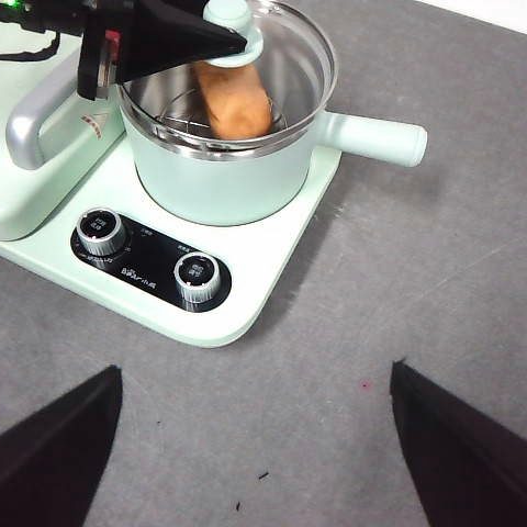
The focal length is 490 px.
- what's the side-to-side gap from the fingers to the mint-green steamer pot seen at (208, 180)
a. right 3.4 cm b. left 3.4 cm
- b
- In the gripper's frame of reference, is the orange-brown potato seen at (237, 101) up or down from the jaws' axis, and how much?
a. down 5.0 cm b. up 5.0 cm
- b
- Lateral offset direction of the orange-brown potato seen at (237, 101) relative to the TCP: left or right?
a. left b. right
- a
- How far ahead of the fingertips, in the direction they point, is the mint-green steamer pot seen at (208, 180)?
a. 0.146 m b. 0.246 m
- b
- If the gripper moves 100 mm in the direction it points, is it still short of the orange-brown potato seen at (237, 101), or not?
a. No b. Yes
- b
